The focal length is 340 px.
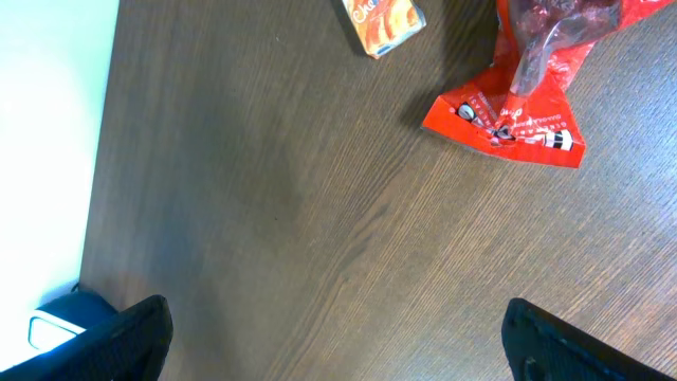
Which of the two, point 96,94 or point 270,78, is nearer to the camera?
point 270,78

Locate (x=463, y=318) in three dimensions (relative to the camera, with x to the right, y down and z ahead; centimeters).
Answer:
(12.7, 12.7, 33.8)

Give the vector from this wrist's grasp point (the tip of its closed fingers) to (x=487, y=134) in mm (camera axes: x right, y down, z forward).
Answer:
(117, -77, 168)

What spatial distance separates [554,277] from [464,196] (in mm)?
103

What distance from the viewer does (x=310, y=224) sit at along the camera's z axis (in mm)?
388

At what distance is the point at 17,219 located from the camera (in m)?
0.473

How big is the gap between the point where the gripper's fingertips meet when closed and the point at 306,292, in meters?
0.328

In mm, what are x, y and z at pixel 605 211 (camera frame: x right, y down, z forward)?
(218, 18, 274)

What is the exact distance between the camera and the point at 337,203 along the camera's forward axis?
36.9 centimetres

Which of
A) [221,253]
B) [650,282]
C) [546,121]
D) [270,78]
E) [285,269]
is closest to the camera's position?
[546,121]

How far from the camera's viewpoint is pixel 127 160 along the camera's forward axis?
493 mm

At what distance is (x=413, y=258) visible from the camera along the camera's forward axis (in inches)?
13.66

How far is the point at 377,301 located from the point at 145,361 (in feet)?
1.031

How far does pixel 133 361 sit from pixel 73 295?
0.643 m

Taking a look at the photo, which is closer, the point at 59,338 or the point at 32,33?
the point at 32,33

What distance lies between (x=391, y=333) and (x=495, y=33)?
1.014 ft

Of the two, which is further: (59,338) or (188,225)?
(59,338)

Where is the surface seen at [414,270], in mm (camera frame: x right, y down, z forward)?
(80, 83, 349)

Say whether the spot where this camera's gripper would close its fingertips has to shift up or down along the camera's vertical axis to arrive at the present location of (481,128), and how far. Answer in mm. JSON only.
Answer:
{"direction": "up", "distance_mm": 81}

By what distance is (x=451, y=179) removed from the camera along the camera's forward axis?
0.317m

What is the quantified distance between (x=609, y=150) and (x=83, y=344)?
1.101ft

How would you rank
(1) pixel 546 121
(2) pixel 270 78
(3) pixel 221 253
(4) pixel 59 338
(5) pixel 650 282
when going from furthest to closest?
1. (4) pixel 59 338
2. (3) pixel 221 253
3. (2) pixel 270 78
4. (5) pixel 650 282
5. (1) pixel 546 121

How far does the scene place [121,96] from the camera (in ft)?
1.551

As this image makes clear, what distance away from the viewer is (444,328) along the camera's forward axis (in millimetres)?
348

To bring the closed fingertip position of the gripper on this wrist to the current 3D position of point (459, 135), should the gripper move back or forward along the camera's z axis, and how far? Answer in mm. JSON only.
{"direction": "forward", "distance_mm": 181}

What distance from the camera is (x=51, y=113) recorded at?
44.1 centimetres

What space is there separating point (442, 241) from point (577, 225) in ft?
0.364
